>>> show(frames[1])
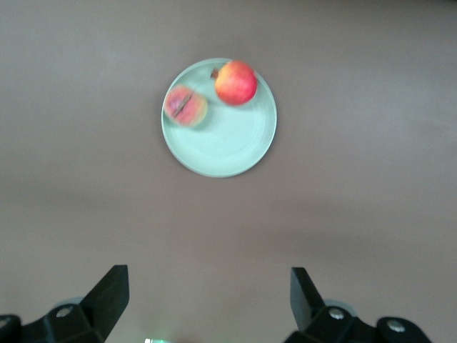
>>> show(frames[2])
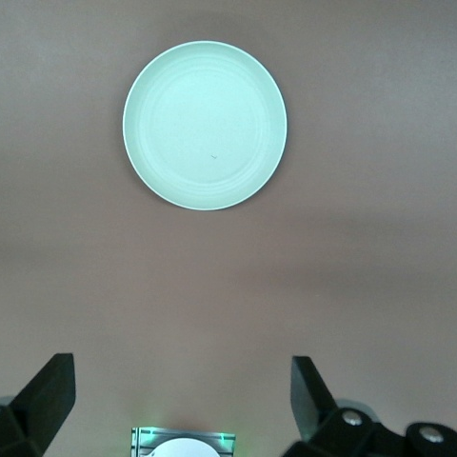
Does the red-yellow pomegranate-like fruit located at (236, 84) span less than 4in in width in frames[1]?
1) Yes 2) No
1)
